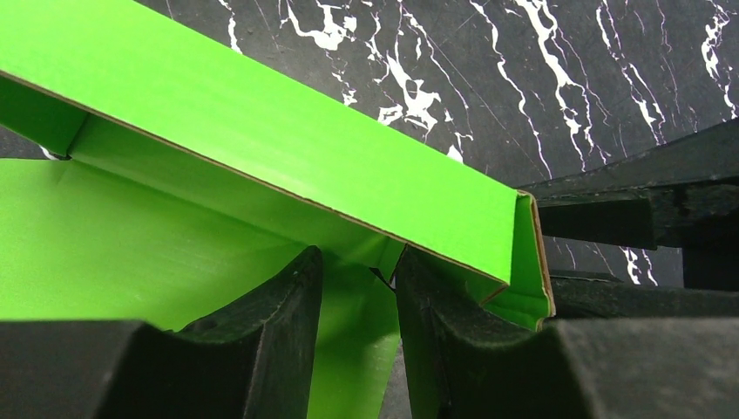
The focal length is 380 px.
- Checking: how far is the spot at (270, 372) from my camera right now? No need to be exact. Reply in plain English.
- Seen from the camera, the spot at (270, 372) lies at a depth of 69 mm.
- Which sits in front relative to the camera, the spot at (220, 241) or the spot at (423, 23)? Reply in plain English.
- Depth-wise, of the spot at (220, 241) and the spot at (423, 23), the nearer is the spot at (220, 241).
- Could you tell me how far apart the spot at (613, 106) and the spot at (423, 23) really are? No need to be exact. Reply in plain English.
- Straight-line distance, the spot at (613, 106) to the spot at (423, 23): 132 mm.
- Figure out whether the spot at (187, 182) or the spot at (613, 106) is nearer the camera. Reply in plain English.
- Of the spot at (613, 106) and the spot at (187, 182), the one in front from the camera's view is the spot at (187, 182).
